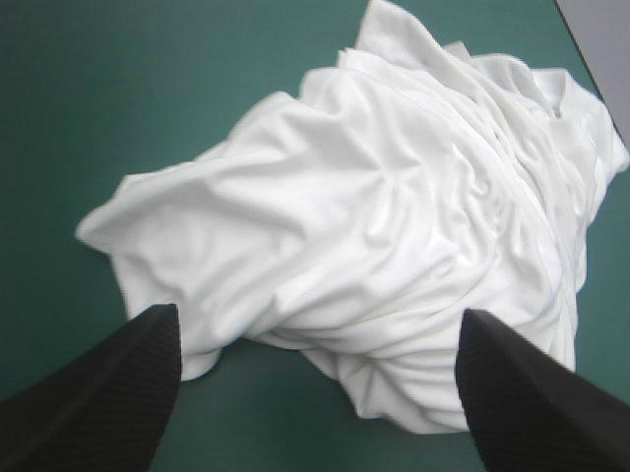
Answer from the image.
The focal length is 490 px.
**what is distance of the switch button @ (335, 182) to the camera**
The camera can't see the switch button from here.

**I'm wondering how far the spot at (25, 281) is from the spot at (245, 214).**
14.5 cm

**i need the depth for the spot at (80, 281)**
28.4 cm

